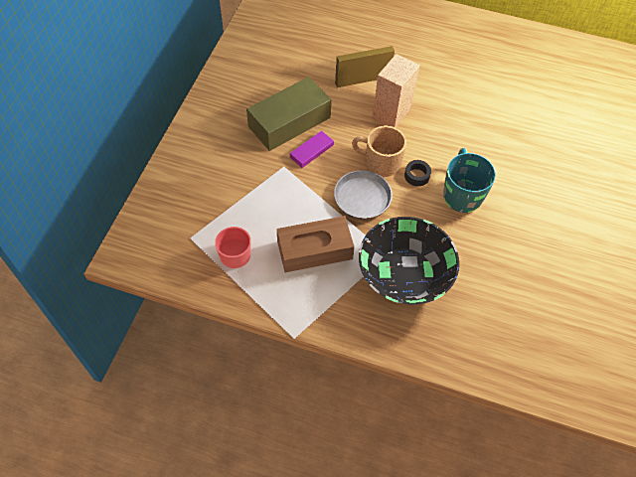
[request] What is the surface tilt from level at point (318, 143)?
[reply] 1 deg
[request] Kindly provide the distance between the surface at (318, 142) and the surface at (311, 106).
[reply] 70 millimeters
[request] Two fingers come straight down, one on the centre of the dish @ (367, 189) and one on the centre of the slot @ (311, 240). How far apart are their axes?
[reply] 153 millimeters
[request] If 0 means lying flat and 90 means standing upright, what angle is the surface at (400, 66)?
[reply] 0 deg
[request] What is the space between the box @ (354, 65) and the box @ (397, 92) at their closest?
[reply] 52 millimeters
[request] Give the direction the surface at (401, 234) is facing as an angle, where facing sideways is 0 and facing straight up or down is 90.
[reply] 34 deg
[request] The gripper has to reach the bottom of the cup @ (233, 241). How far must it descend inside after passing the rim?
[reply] 36 millimeters
